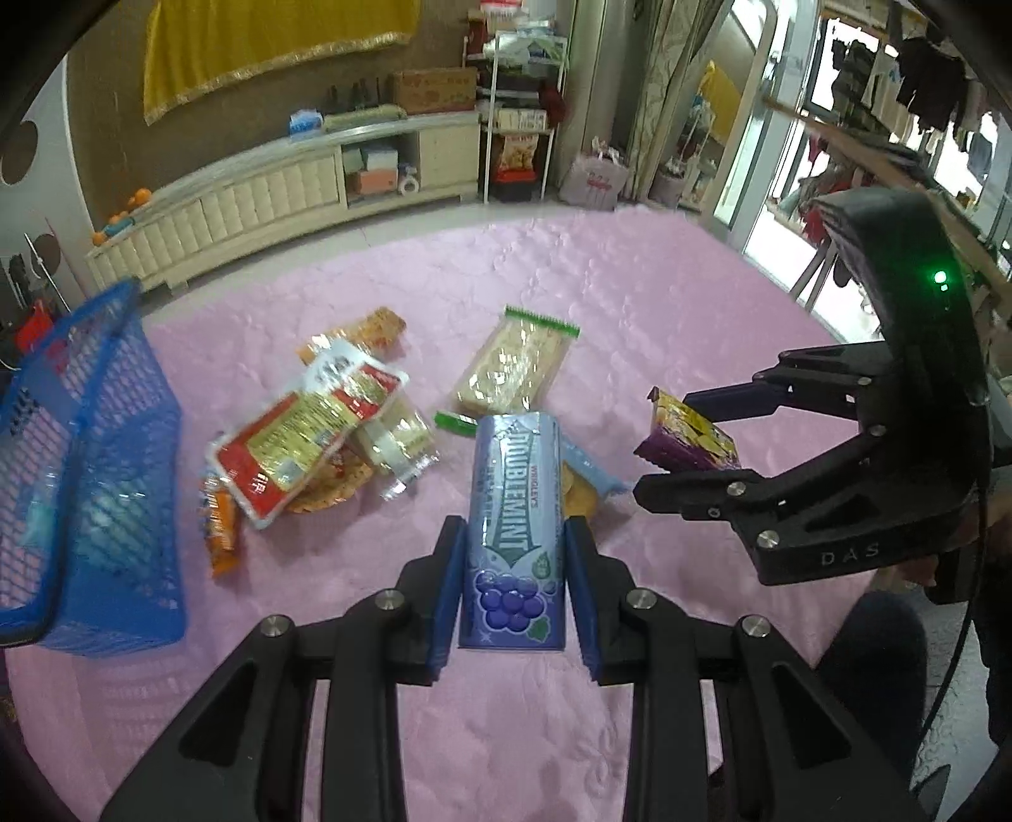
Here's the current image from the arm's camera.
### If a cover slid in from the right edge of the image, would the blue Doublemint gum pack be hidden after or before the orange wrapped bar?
before

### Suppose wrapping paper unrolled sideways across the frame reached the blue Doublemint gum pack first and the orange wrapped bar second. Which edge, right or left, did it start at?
right

